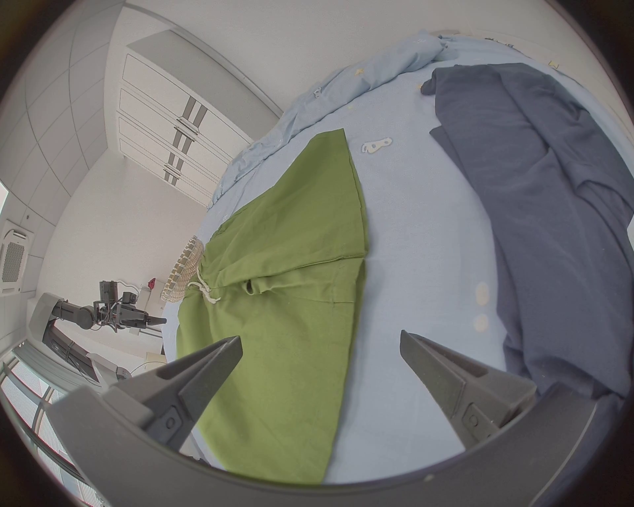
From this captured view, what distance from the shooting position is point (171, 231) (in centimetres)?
215.4

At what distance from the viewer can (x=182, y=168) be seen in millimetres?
1512

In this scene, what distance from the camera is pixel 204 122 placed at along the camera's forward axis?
100.6 centimetres

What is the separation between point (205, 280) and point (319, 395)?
0.356 meters

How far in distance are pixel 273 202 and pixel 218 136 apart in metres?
1.438

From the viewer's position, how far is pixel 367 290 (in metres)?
0.142

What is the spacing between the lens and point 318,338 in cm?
13.9

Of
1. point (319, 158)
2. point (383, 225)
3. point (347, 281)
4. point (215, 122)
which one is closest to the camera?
point (347, 281)

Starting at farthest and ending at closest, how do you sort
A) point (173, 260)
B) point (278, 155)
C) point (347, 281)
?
point (173, 260), point (278, 155), point (347, 281)

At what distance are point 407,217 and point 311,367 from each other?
0.161 m

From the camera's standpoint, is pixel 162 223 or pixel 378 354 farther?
pixel 162 223

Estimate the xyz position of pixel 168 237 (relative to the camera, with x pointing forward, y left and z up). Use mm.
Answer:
(2181, 2342, 259)

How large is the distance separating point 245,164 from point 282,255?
80.8 cm

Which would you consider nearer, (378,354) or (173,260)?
(378,354)

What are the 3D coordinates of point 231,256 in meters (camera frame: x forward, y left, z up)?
(0.299, 0.158, -0.006)

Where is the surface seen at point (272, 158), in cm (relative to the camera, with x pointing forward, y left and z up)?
(58.4, 16.4, 36.0)

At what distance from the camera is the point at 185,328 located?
10.40 inches

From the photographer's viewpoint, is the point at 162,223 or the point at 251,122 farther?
the point at 162,223

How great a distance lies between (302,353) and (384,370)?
0.074 m

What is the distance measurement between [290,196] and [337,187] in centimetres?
9.0

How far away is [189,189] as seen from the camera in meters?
1.866

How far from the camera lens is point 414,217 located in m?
0.142

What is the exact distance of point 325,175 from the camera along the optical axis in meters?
0.267
